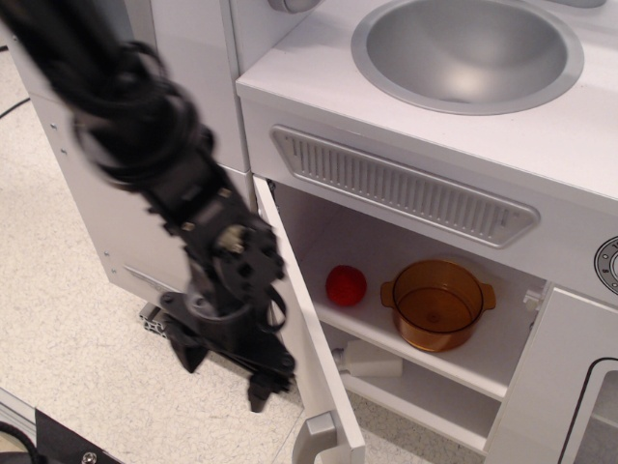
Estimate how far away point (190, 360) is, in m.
0.42
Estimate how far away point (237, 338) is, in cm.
36.0
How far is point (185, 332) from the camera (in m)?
0.40
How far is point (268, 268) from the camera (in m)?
0.32
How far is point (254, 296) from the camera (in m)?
0.33
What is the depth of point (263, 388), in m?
0.37
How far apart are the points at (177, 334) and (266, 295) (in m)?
0.07
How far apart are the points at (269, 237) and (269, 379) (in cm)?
10.1
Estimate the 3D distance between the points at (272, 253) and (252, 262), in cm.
2.6
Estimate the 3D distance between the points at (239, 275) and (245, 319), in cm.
5.1
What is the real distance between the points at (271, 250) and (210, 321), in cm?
5.3
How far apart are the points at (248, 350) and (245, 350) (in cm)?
0.2
